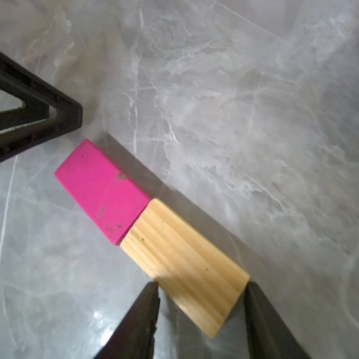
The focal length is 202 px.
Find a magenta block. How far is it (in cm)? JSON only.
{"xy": [102, 189], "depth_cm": 11.2}
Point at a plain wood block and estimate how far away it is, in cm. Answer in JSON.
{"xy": [186, 260], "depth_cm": 9.3}
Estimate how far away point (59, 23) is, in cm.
18.8
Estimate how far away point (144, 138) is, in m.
0.136
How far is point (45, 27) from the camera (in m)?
0.190
